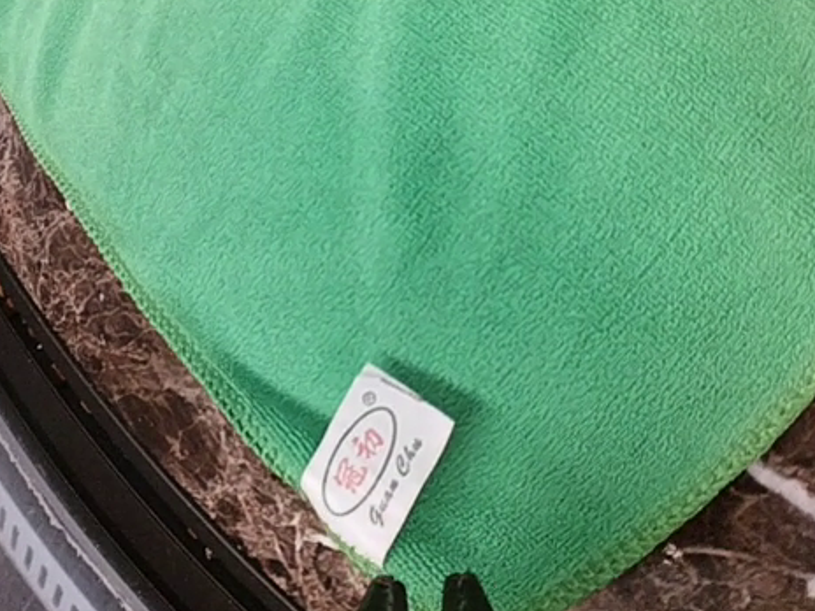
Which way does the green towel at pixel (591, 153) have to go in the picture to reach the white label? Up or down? down
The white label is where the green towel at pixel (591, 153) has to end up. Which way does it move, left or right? left
